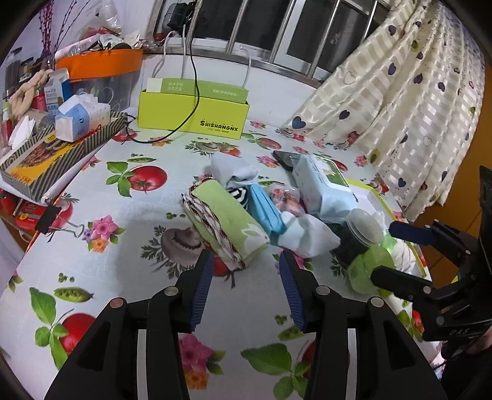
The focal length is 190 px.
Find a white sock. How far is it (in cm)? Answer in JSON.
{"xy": [311, 237], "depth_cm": 19.6}
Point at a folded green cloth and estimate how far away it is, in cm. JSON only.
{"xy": [228, 222], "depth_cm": 19.1}
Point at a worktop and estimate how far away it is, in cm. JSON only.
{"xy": [129, 222], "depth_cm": 19.4}
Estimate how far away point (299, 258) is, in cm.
22.5
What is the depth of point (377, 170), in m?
0.594
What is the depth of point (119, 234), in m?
0.179
